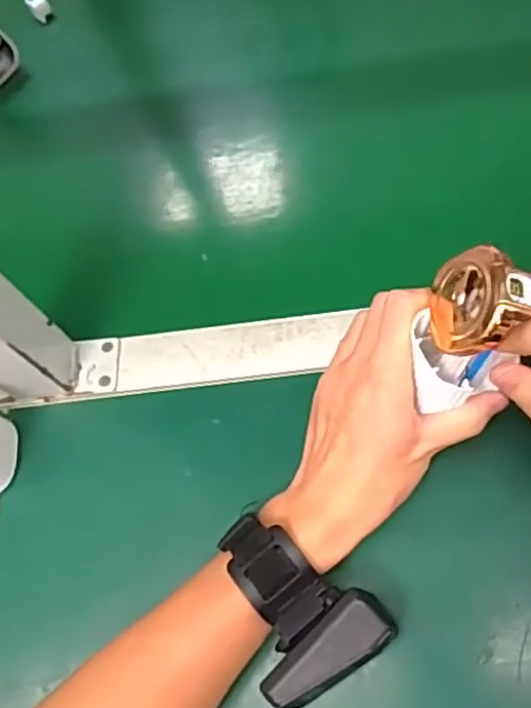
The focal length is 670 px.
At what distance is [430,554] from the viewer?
37.6 centimetres

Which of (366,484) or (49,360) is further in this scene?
(49,360)

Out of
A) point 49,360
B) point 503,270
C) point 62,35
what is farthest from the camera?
point 62,35

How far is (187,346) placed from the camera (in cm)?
46.1

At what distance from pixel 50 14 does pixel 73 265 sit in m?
0.268

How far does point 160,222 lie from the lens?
0.621 meters

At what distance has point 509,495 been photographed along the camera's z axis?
37.8 centimetres

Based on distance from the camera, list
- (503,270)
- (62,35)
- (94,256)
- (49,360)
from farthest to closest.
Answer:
(62,35) > (94,256) > (49,360) > (503,270)

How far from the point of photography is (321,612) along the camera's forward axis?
33.7 centimetres

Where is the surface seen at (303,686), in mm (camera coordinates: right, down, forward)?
(20, 165, 329)

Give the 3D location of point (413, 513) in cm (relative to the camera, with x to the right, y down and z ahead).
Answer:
(8.7, 9.4, 38.3)

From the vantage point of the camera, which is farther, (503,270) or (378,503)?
(378,503)

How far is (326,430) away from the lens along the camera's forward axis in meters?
0.365

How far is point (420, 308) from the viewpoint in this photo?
0.355m

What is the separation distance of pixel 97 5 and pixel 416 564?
582 mm

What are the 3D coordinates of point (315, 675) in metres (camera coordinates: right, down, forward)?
(0.025, 0.159, 0.328)

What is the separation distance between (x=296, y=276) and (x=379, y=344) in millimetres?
347

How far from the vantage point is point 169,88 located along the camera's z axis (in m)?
0.670

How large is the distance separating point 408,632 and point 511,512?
0.090 meters

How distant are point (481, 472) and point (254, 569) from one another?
147 millimetres

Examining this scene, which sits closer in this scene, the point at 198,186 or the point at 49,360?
the point at 49,360

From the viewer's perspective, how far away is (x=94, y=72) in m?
0.648

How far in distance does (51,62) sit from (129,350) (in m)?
0.324
